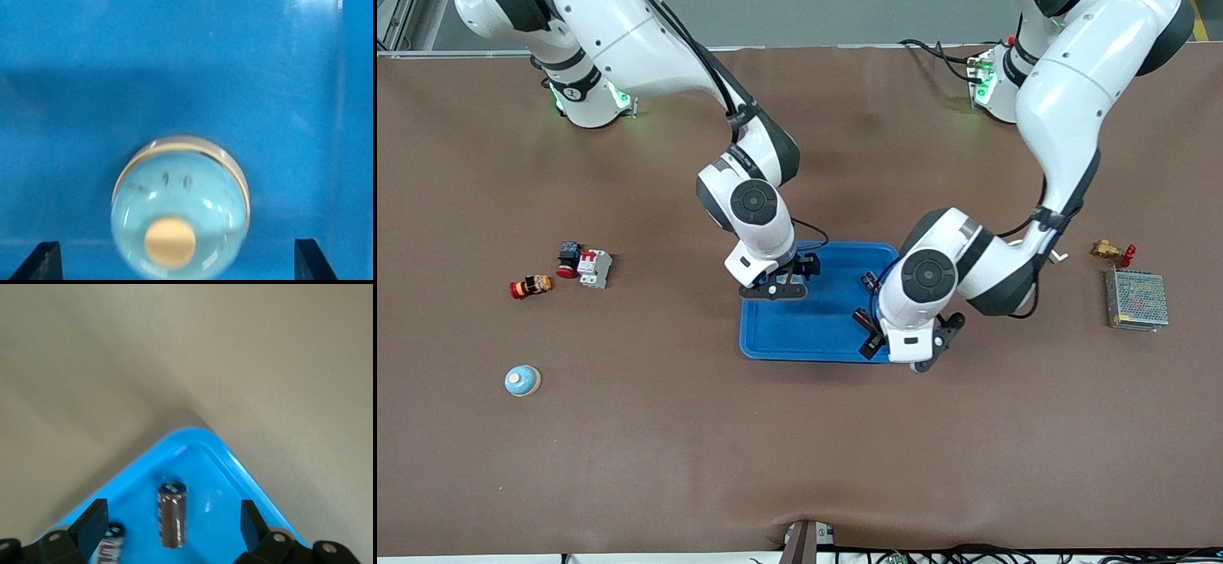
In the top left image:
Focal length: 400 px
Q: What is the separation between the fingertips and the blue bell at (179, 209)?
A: 2.0 centimeters
